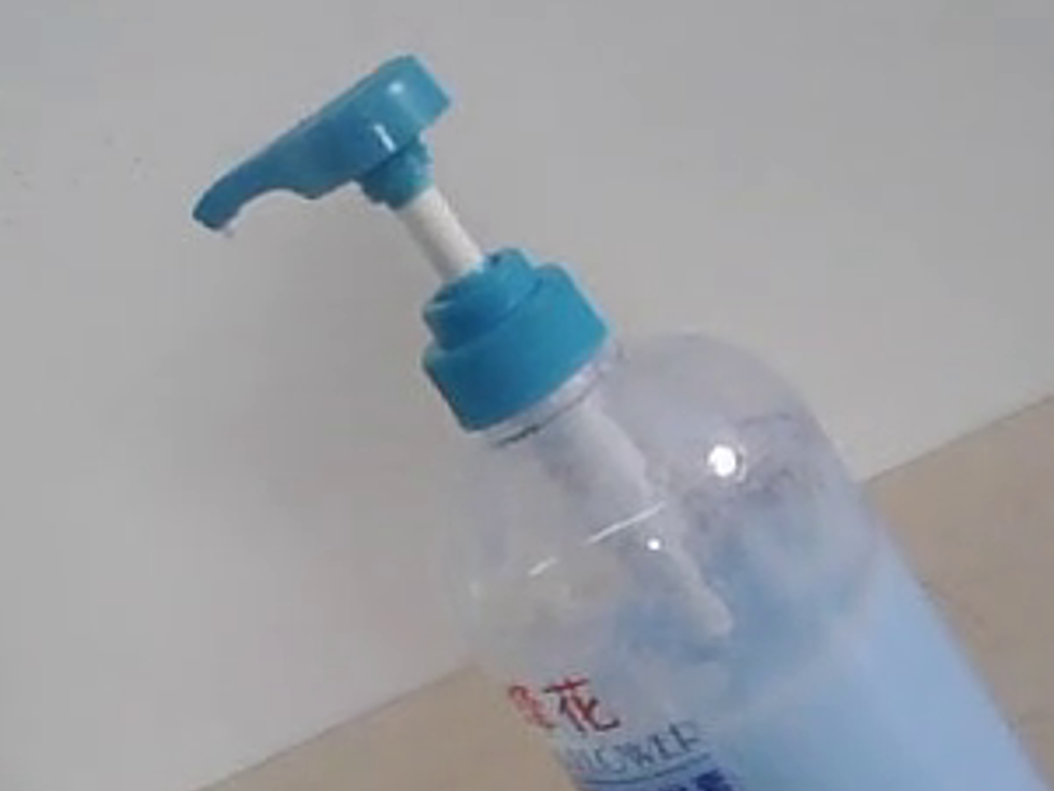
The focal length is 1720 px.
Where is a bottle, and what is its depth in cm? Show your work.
Position in the image: (698, 610)
Edges: (523, 715), (862, 499)
Apparent size = √((862 − 523)² + (715 − 499)²) = 402 px
Physical size ≈ 8.3 cm
Depth = focal length × physical size ÷ apparent size = 1720 × 8.3 ÷ 402 = 35.5 cm
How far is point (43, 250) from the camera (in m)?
0.712
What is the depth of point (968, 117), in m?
0.618
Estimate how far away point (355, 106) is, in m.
0.315
